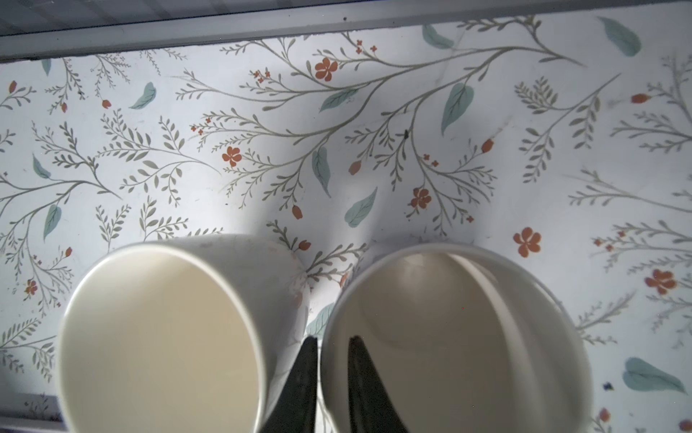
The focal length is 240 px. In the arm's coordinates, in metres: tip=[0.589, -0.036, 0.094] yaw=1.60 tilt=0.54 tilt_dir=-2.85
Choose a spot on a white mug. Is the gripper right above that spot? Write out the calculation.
White mug: at (160, 337)
Spot straight below the gripper: (330, 349)
Gap right in the image ~ -0.082 m
Gap up in the image ~ -0.005 m (as if seen from straight overhead; perspective puts the point's pixel above the landing spot)
Image right, in the arm's axes = (cos(yaw), sin(yaw)) = (cos(1.60), sin(1.60)) = (-0.029, 1.000)
Image up, in the arm's axes = (-sin(yaw), cos(yaw)) = (-1.000, -0.029)
Move = gap right * image right + gap up * image up = -0.082 * (-0.029, 1.000) + (-0.005) * (-1.000, -0.029) = (0.007, -0.082) m
Target = tip + move = (0.589, -0.036) + (0.007, -0.082) = (0.596, -0.118) m
Distance to move = sqrt(0.007**2 + (-0.082)**2) = 0.082 m
Lined up (within 0.02 m)? 0.082 >= 0.02, so no
